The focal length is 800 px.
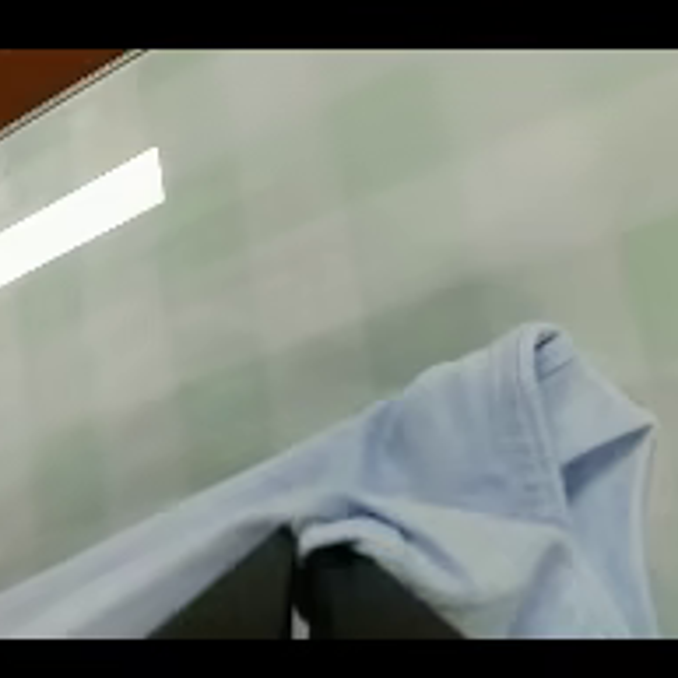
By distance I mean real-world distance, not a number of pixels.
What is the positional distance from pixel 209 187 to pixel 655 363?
16.6 centimetres

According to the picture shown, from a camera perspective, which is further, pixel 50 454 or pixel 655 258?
pixel 50 454

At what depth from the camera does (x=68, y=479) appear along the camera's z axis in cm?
30.6

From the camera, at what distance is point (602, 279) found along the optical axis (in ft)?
0.752

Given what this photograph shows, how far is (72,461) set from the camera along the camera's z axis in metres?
0.307

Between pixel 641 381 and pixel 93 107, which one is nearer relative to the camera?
pixel 641 381

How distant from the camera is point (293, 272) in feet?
0.904

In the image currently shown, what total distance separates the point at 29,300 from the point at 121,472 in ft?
0.298

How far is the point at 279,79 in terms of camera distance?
11.56 inches

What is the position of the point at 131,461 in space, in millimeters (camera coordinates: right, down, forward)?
(-77, 46, 293)

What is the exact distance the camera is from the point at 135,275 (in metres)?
0.308

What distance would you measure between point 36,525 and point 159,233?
0.125 meters

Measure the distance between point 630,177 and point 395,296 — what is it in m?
0.074

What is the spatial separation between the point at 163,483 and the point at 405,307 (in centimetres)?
10.8

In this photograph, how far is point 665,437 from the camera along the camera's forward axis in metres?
0.214

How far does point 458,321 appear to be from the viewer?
0.245m

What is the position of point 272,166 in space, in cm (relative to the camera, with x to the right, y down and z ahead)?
(-2.4, -6.1, 28.7)

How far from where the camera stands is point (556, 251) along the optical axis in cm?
23.6

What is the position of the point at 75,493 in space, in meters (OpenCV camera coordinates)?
(-0.102, 0.060, 0.303)

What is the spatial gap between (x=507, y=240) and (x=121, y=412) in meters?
0.154

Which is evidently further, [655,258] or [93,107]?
[93,107]
